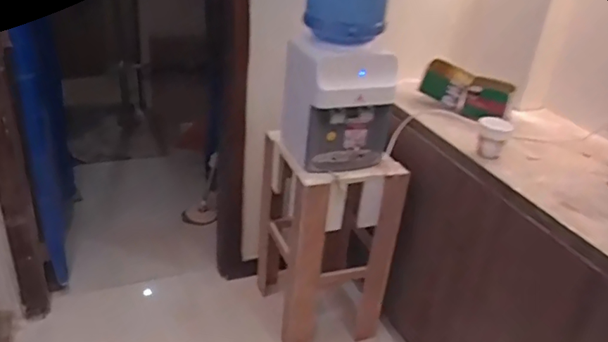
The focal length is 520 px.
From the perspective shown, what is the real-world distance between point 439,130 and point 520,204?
45.9 centimetres

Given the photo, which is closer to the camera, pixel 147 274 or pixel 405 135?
pixel 405 135

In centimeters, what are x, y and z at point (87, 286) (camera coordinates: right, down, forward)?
(-94.4, 50.2, 226.5)

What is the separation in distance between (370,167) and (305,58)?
452 millimetres

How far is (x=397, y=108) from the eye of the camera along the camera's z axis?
2.003m

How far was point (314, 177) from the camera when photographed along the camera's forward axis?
1639mm

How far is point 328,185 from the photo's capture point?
5.468 feet

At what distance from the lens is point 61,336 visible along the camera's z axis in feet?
6.595

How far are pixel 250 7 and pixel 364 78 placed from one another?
553 mm

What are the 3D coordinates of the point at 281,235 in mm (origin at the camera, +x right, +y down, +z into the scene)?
(-86, 251, 2021)

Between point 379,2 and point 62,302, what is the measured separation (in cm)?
171.5

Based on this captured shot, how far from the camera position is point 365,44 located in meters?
1.577

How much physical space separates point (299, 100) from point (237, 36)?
1.487 ft

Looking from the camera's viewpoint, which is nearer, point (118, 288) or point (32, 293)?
point (32, 293)

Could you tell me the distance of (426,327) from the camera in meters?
1.846

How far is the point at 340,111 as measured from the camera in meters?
1.622

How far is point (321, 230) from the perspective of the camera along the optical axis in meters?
1.789

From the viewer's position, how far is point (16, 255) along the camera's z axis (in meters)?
1.874

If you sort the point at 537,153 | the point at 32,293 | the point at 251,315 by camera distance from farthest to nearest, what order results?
the point at 251,315 → the point at 32,293 → the point at 537,153

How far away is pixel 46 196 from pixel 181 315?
75.0 centimetres

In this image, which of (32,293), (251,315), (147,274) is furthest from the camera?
(147,274)

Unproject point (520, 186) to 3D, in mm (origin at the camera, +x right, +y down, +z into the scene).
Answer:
(653, 48, 1566)

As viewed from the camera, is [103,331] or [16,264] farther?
[103,331]
